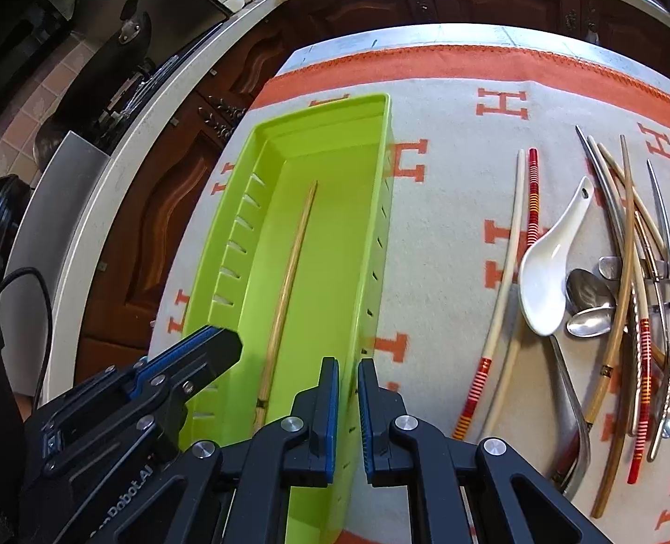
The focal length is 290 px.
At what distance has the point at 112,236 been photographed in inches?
11.50

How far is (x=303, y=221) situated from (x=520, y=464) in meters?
0.196

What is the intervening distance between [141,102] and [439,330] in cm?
58.8

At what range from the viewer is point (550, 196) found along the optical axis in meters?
0.146

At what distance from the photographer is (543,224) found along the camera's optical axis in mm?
143

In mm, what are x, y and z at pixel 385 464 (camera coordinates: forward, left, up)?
(62, -13, -50)

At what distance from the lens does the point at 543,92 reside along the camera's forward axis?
17.3 centimetres

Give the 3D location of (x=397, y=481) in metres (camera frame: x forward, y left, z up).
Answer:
(0.061, -0.017, -0.057)

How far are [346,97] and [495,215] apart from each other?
19.9 centimetres

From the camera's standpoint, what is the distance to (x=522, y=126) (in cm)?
17.1

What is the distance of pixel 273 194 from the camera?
0.237 meters

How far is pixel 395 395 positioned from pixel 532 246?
0.104 metres

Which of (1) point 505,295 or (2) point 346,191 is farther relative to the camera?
(2) point 346,191

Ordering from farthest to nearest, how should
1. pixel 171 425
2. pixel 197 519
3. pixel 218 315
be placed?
pixel 218 315 → pixel 171 425 → pixel 197 519

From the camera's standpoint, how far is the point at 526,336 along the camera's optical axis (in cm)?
12.7

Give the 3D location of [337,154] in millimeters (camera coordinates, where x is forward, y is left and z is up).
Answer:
(225, -1, 98)

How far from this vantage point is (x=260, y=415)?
166mm

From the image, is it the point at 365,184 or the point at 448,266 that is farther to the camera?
the point at 365,184

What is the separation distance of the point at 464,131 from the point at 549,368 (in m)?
0.180

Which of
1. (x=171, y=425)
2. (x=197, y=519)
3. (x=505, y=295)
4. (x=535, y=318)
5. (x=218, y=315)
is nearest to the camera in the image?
(x=197, y=519)

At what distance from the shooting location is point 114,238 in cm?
29.6

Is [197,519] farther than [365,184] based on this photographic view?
No

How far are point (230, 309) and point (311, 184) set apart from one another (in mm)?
114
